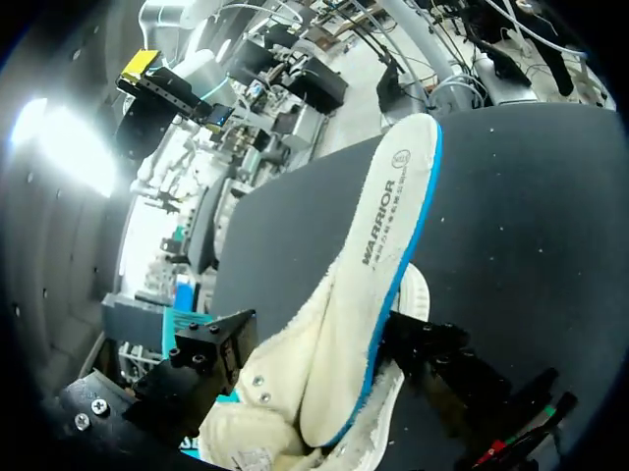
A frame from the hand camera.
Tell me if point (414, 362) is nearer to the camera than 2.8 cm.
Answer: no
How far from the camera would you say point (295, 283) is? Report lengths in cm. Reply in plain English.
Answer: Its depth is about 26.9 cm.
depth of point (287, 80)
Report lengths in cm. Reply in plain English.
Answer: Looks like 163.8 cm.
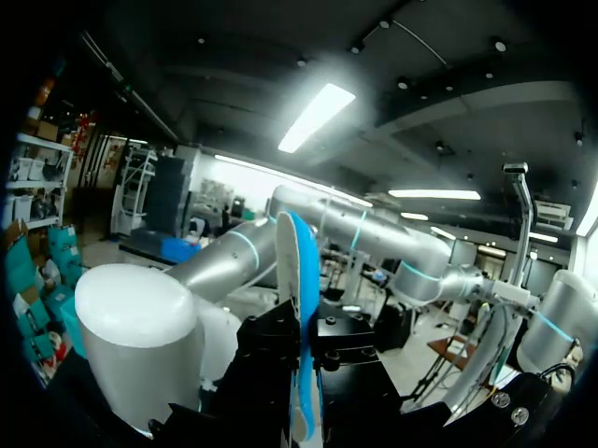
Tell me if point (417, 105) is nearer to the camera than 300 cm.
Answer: yes
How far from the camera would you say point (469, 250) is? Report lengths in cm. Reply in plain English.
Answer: Its depth is about 431.7 cm.
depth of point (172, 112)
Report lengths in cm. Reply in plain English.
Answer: Looks like 303.5 cm.
